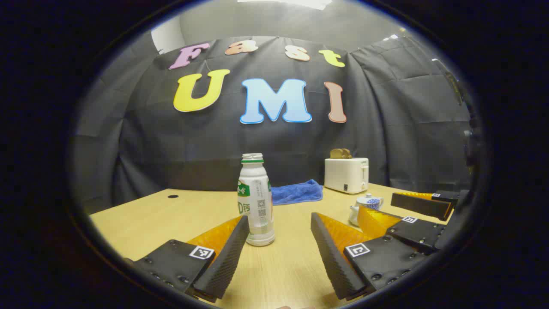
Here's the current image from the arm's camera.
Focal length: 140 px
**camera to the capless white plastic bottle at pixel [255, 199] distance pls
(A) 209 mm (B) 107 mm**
(A) 209 mm

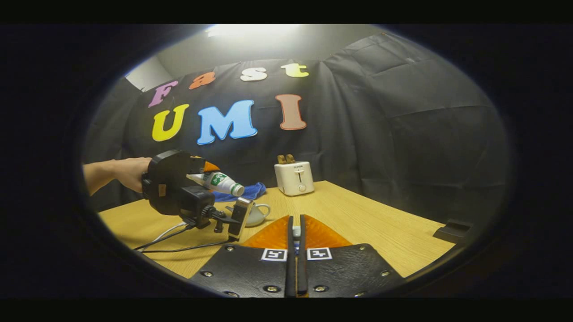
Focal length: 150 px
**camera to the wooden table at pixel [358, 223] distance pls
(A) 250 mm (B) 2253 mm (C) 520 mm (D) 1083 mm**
(A) 250 mm

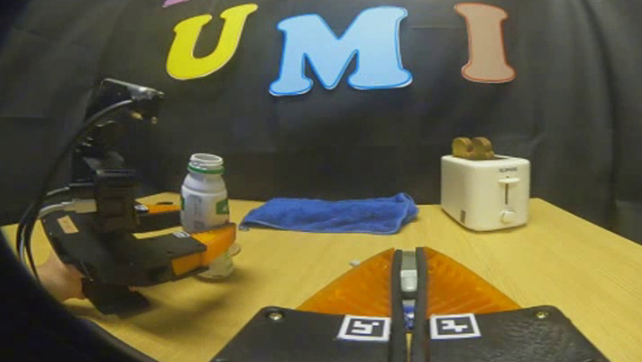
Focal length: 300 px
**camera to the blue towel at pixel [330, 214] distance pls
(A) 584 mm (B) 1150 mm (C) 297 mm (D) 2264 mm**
(A) 584 mm

